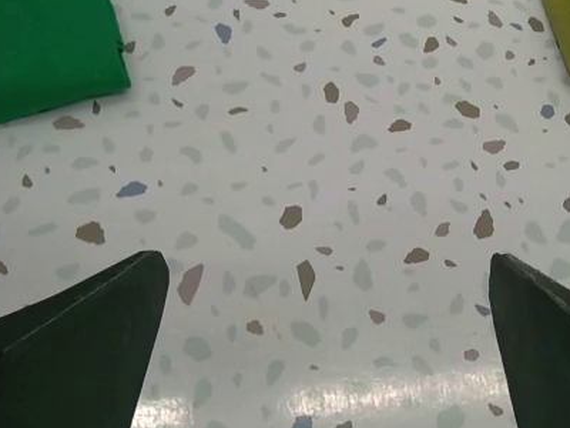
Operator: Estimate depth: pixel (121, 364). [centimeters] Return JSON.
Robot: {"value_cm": 13}
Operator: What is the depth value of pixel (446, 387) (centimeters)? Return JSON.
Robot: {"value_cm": 35}
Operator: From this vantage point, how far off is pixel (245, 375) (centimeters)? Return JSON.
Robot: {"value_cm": 35}
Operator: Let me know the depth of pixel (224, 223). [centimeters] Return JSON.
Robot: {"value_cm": 39}
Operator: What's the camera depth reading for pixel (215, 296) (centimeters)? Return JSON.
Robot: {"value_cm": 37}
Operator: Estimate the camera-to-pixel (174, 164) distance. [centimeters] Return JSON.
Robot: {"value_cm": 40}
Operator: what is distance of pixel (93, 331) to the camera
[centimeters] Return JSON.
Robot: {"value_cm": 11}
